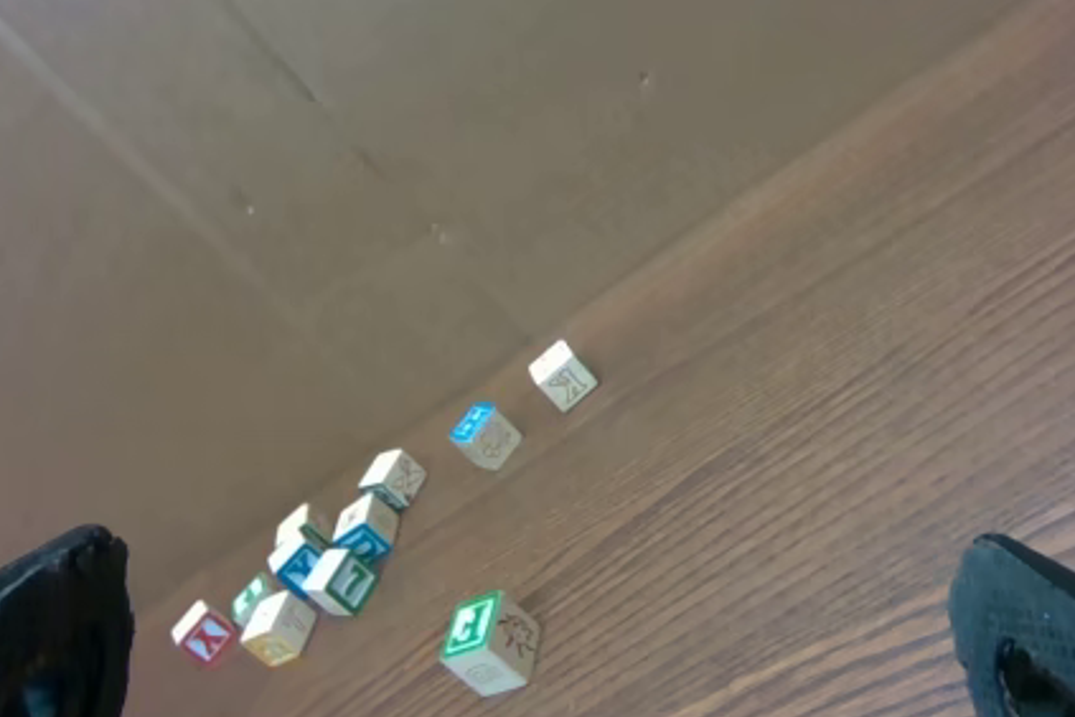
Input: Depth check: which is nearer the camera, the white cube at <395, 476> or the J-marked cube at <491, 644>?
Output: the J-marked cube
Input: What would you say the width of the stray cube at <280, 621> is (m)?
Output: about 0.039 m
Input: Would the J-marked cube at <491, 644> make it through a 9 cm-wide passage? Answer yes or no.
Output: yes
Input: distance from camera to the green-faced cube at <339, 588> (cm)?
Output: about 51.3 cm
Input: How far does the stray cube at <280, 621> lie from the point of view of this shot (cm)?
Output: about 52.1 cm
